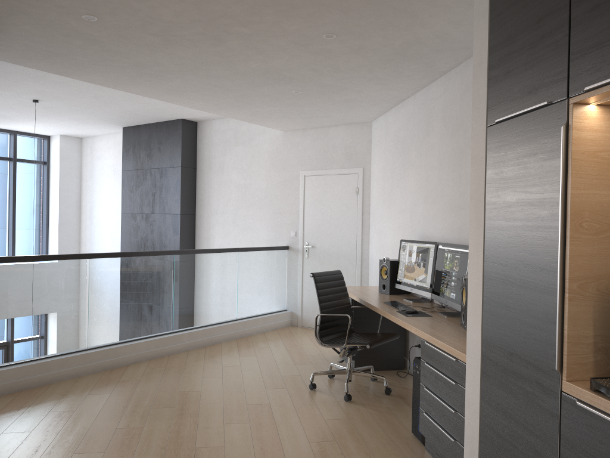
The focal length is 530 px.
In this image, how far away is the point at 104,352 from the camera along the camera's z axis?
16.2 ft

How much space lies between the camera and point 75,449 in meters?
3.25

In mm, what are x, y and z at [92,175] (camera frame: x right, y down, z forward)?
(-4062, -1031, 10103)

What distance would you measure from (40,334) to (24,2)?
8.91 feet

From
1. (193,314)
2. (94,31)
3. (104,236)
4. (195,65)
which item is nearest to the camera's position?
(94,31)

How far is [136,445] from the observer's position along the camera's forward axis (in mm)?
3324

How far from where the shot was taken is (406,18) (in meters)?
3.28

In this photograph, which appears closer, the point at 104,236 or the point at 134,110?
the point at 134,110

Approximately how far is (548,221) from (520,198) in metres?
0.22

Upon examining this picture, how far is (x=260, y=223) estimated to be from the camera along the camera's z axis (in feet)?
25.1

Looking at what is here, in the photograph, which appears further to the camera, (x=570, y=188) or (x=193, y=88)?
(x=193, y=88)

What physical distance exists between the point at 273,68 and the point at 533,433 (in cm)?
334

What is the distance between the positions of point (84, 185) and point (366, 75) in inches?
294

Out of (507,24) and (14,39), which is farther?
(14,39)

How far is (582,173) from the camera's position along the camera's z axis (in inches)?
76.9

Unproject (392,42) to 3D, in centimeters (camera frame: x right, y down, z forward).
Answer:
(62, -131, 371)

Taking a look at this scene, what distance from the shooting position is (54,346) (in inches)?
183

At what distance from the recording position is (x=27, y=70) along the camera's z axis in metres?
5.68

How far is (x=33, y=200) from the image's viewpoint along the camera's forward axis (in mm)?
10032

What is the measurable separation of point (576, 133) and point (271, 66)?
2.89m

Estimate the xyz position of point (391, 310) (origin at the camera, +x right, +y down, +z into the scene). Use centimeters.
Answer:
(68, 64, 413)

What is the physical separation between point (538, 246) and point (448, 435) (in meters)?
1.32

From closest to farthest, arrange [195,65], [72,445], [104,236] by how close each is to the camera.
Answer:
[72,445] < [195,65] < [104,236]
